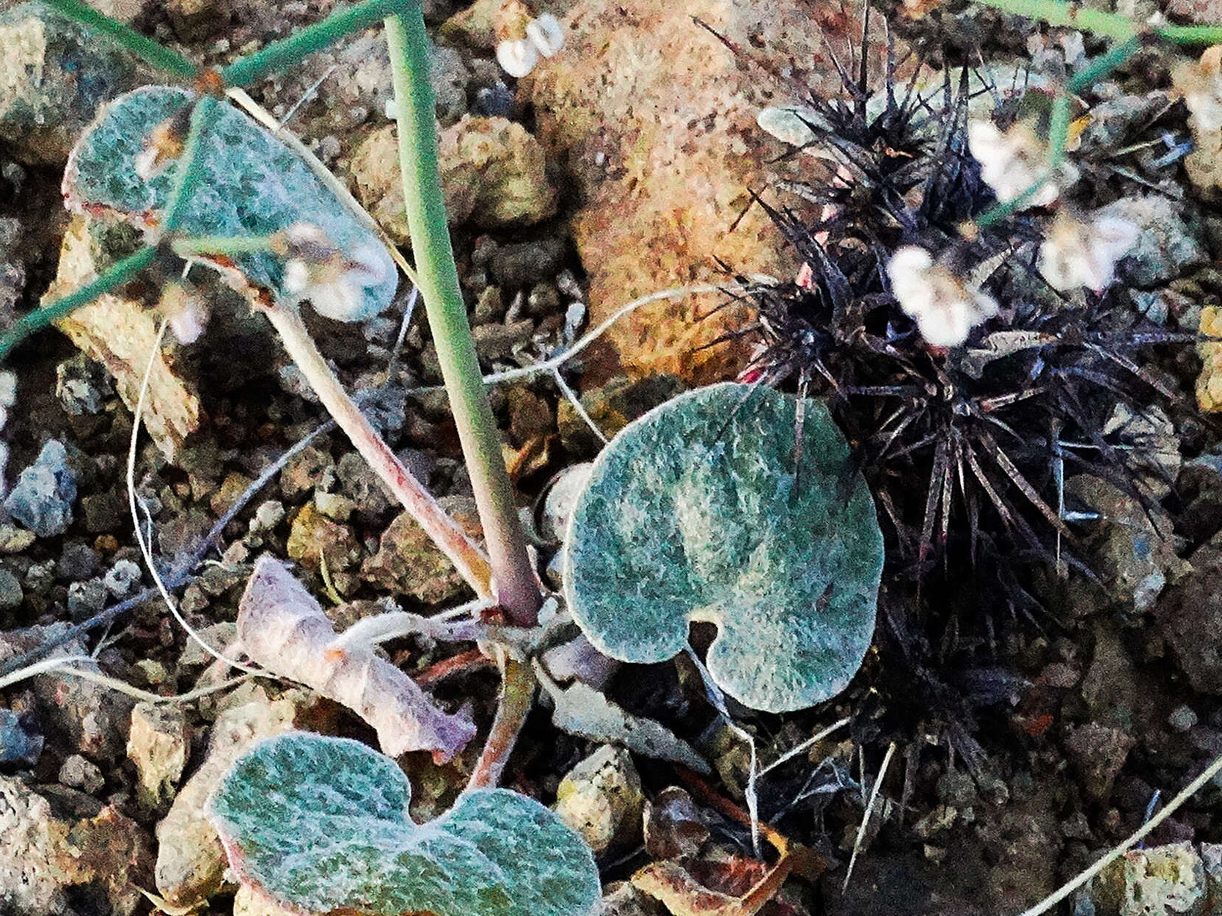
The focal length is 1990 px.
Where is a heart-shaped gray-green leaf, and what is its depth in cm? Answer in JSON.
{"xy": [396, 860], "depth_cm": 10.0}
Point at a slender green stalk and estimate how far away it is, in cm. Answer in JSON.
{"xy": [455, 317], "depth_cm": 10.3}
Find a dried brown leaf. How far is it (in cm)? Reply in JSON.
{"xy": [339, 669], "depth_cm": 11.2}
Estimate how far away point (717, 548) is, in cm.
11.0
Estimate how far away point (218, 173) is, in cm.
11.8
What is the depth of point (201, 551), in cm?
12.7
